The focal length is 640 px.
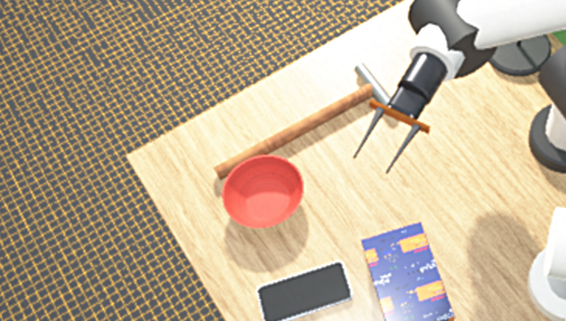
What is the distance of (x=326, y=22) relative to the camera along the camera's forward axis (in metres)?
2.421

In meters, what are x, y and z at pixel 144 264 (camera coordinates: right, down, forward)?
(-0.407, 0.321, 2.074)

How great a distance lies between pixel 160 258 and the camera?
6.802 ft

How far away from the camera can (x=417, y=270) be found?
0.927 metres

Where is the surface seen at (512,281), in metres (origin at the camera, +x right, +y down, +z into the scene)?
(0.356, 0.190, 0.949)

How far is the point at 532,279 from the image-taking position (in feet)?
2.984

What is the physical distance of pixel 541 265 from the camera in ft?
3.006

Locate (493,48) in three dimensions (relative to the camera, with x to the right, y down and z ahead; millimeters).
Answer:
(311, -168, 923)

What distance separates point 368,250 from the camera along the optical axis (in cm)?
96.0

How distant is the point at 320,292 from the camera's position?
1002 mm

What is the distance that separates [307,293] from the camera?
3.299ft

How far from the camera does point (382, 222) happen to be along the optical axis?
3.437ft

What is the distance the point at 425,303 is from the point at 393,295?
4.9 centimetres
